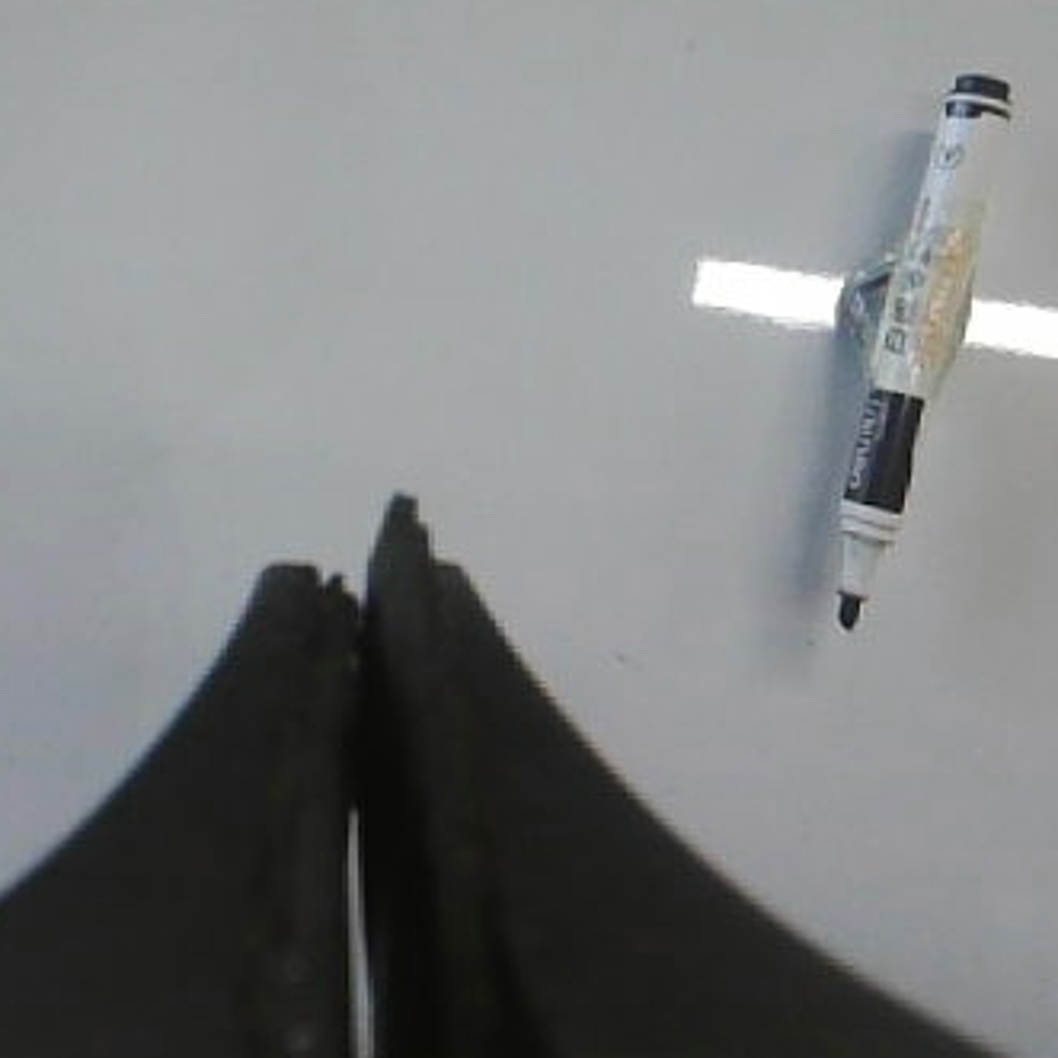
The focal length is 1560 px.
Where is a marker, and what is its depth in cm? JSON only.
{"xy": [918, 327], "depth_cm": 37.3}
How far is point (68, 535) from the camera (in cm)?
41.5
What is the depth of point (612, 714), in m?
0.401
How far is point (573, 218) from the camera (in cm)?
40.5
